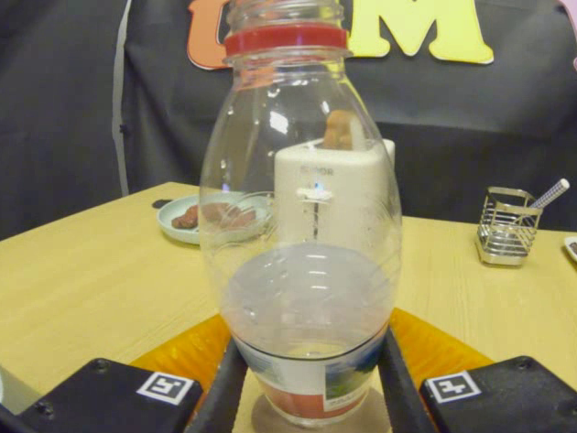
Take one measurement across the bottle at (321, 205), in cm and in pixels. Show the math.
True size ≈ 6.2 cm
Opposite edges: (200, 205), (399, 205)
Size in pixels = 399 − 200 = 199 px
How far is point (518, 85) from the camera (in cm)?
45.7
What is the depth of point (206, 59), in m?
0.712
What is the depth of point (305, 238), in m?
0.082
